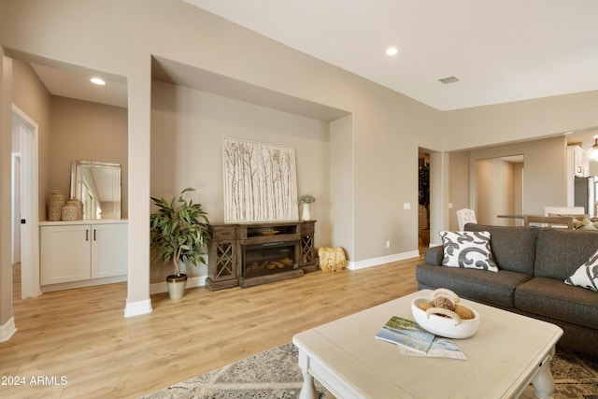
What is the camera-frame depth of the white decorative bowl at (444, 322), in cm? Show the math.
Edge pixels: (411, 312), (480, 324)
Physical span parallel to the image plane ≈ 34.1 cm
Apparent span = √((480 − 411)² + (324 − 312)²) = 70 px
Focal length ≈ 260 px
Depth = focal length × physical span ÷ apparent span = 260 × 34.1 ÷ 70 = 126.7 cm
